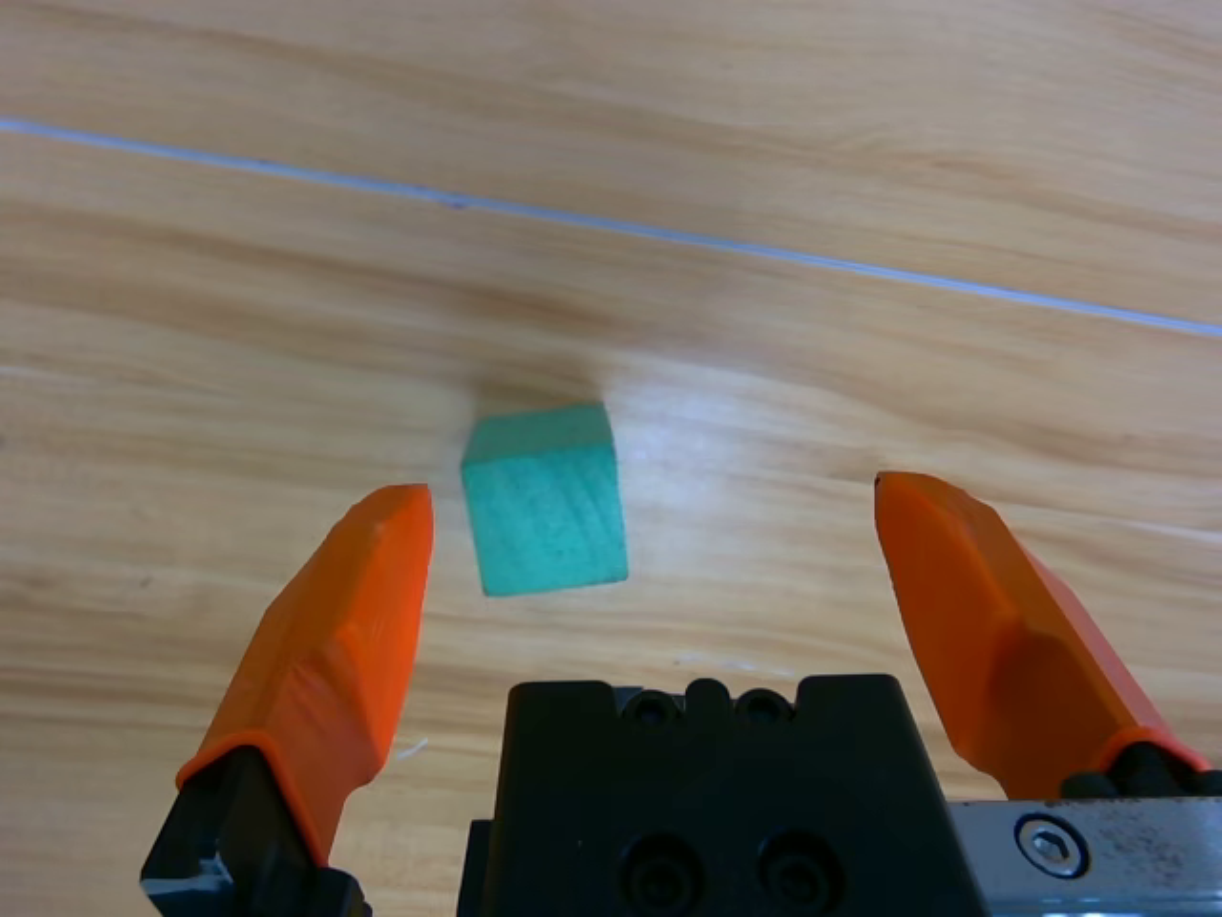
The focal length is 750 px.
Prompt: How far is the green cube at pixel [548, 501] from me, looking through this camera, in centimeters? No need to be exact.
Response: Looks like 20 centimeters.

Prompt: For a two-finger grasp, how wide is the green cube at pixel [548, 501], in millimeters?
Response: Approximately 39 millimeters.

